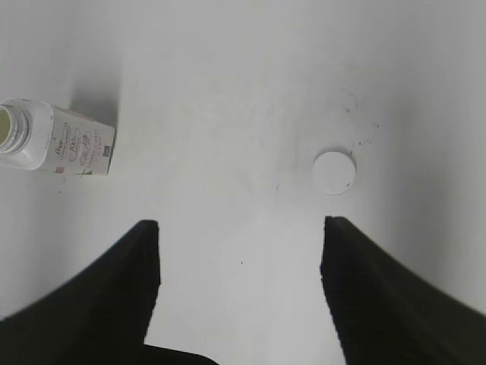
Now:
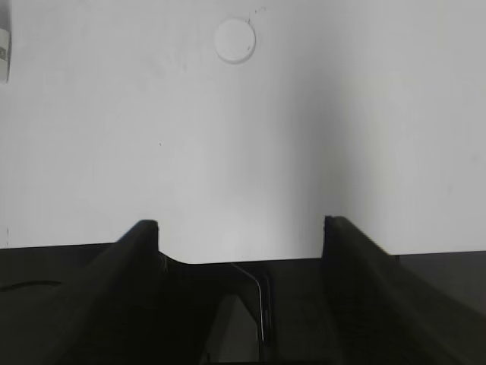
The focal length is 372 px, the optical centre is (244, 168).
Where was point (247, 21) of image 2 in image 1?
[350, 154]
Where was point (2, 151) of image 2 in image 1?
[94, 240]
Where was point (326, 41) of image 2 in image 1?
[437, 189]
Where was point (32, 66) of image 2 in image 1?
[131, 165]
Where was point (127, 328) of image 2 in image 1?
on the gripper
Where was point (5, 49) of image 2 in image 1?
[109, 146]
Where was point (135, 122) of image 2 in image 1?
[220, 236]
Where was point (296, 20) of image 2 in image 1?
[405, 161]
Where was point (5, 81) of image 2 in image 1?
[105, 174]
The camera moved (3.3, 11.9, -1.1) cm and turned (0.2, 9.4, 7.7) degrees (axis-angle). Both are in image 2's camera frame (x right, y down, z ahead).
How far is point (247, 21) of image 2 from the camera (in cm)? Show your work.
In image 1: (350, 154)
Lens distortion: small
Corrected for the turn = (350, 154) rotated by (-0.2, -9.4, -7.7) degrees = (284, 146)
Shift in y = 146 - 21 = 125 px
Pixels from centre = 146 - 168 = -22 px
Depth = (focal length * move down - pixels from centre * move ahead) / shift = (372 * 11.9 - (-22) * (-1.1)) / 125 = (4426.8 - 24.2) / 125 = 4402.6 / 125 = 35.2 cm
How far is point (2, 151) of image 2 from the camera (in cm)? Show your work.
In image 1: (94, 240)
Lens distortion: small
Corrected for the turn = (94, 240) rotated by (-0.2, -9.4, -7.7) degrees = (30, 273)
Shift in y = 273 - 151 = 122 px
Pixels from centre = 273 - 168 = 105 px
Depth = (focal length * move down - pixels from centre * move ahead) / shift = (372 * 11.9 - 105 * (-1.1)) / 122 = (4426.8 - (-115.5)) / 122 = 4542.3 / 122 = 37.2 cm
